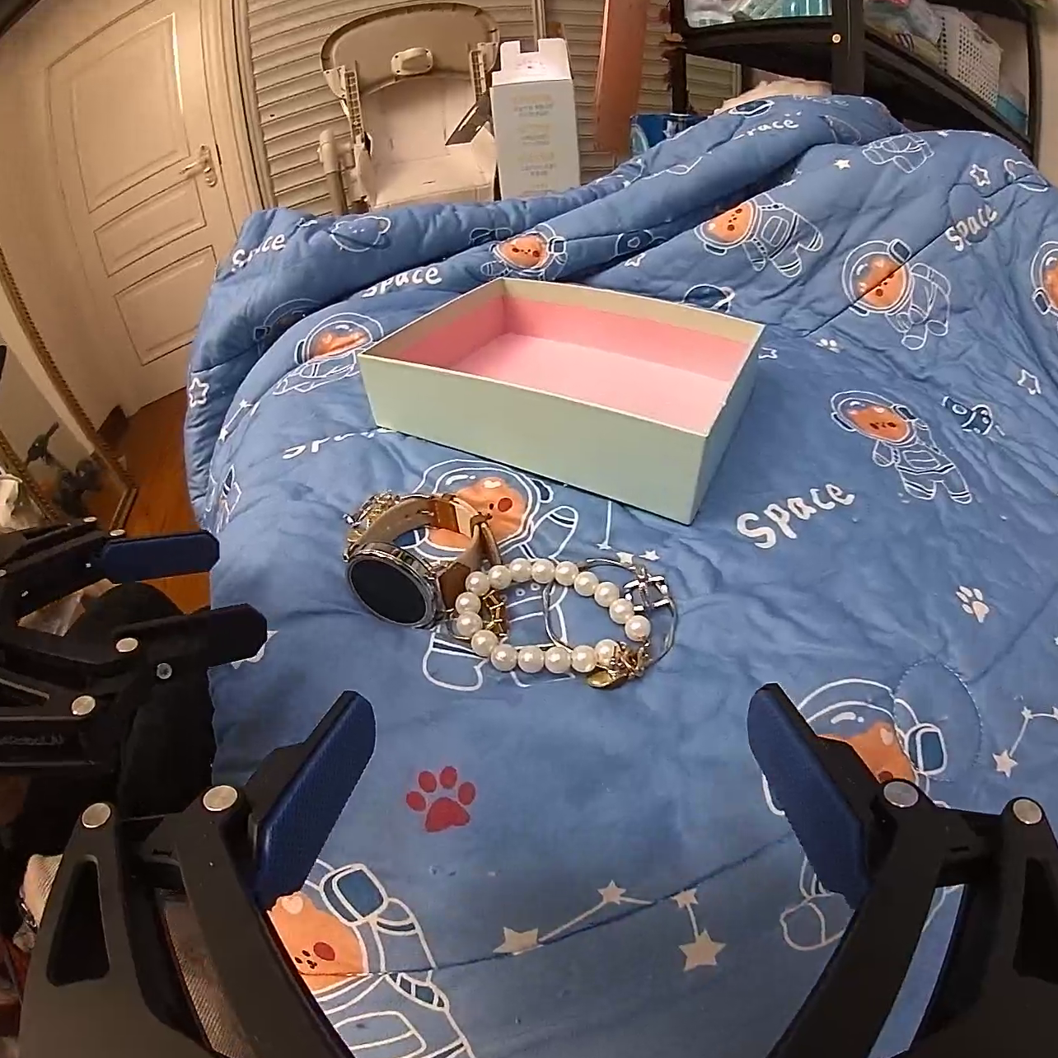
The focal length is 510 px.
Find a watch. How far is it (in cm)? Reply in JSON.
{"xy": [405, 588], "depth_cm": 18.5}
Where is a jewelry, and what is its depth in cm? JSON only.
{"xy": [479, 622], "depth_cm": 18.4}
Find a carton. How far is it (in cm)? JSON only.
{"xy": [634, 425], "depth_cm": 20.3}
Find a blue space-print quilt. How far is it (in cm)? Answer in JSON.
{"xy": [959, 526], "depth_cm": 21.8}
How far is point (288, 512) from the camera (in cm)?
23.5
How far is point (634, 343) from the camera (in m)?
0.331
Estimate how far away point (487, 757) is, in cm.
15.3
